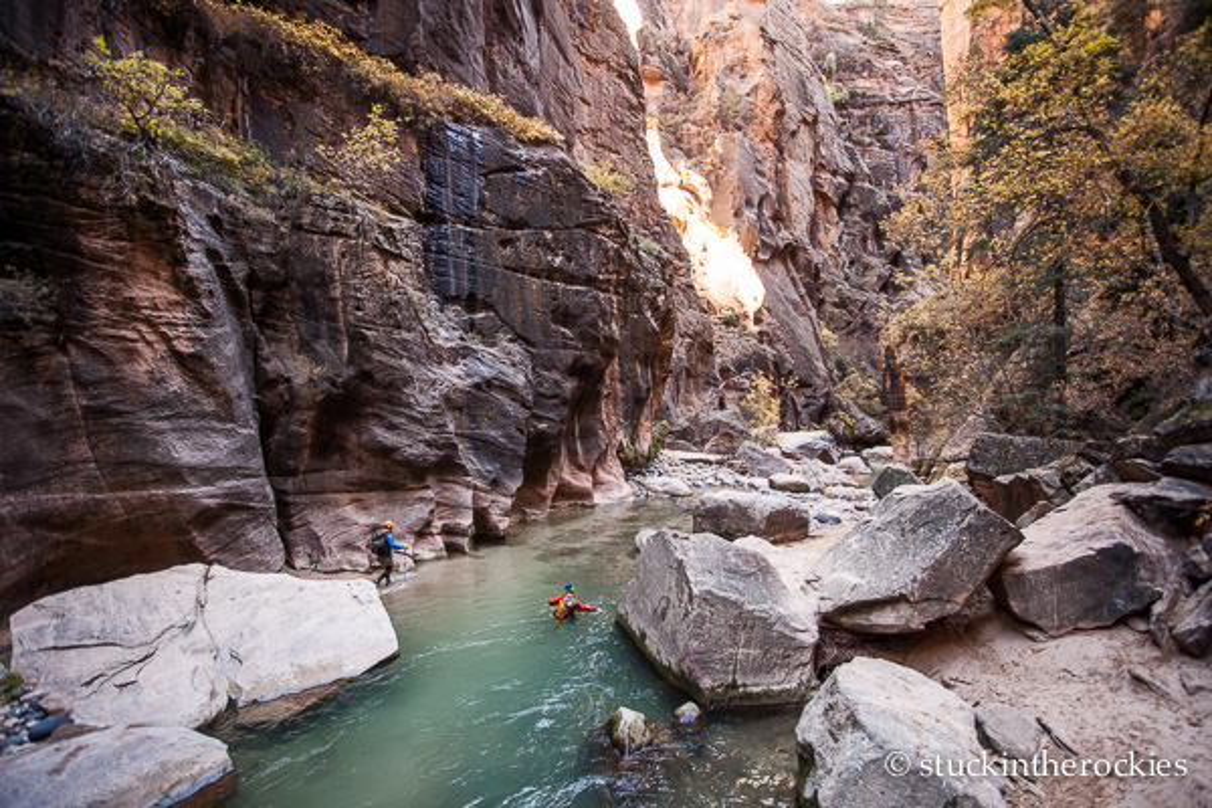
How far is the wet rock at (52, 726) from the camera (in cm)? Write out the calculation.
Endpoints: (28, 741), (68, 715)
Real size ≈ 40.4 cm
Size in pixels = √((68 - 28)² + (741 - 715)²) = 48 px
Focal length ≈ 570 px
Distance = focal length · real size / size in pixels = 570 · 40.4 / 48 = 479.8 cm
